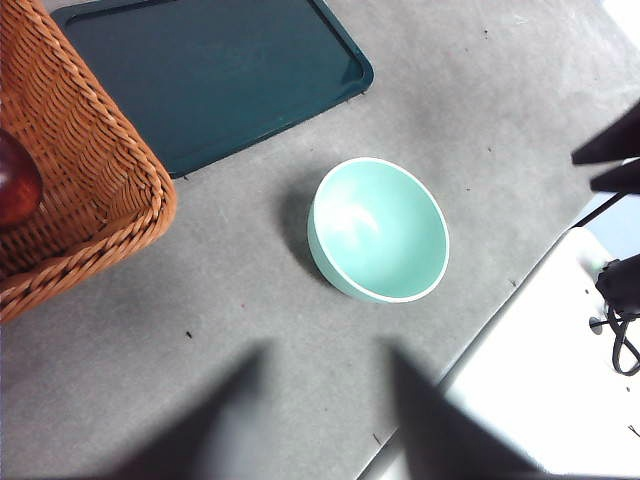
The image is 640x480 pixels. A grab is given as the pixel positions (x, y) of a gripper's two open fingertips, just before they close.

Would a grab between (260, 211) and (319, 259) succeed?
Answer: No

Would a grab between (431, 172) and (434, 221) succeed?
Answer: No

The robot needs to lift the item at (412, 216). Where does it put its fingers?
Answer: [[304, 160], [357, 205]]

